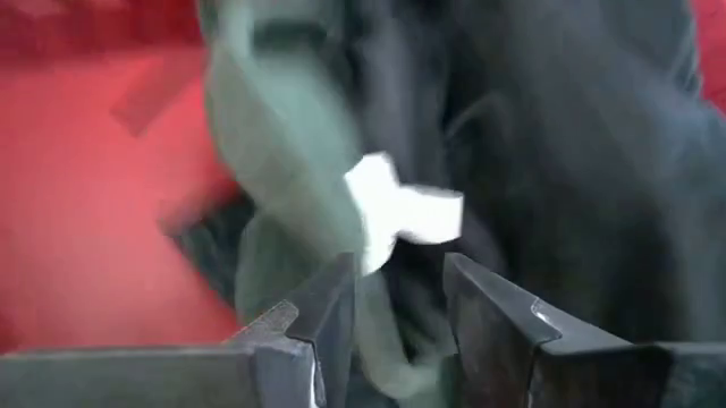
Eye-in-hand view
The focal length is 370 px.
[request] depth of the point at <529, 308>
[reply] ~70 mm
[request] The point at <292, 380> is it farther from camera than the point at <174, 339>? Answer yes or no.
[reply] no
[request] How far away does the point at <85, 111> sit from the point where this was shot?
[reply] ~202 mm
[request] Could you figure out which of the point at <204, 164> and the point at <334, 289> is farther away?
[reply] the point at <204, 164>
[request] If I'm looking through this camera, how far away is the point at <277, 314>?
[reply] ~68 mm
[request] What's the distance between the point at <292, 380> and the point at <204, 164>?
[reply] ~203 mm
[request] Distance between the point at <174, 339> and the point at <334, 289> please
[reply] ~165 mm
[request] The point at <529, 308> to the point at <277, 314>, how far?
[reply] ~48 mm
